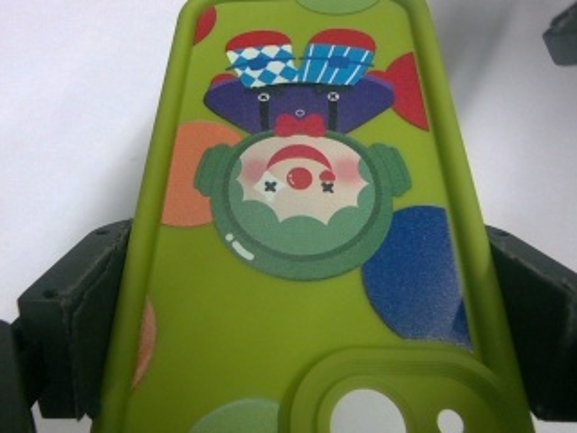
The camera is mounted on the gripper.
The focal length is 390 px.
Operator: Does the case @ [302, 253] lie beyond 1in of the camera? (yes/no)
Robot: Yes
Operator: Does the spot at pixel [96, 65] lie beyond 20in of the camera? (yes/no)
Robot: No
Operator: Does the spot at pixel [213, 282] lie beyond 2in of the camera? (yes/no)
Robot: Yes
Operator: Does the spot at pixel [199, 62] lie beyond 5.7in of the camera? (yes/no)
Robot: No
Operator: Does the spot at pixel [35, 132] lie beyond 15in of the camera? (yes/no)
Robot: No
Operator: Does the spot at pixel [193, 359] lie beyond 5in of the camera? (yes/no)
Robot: No
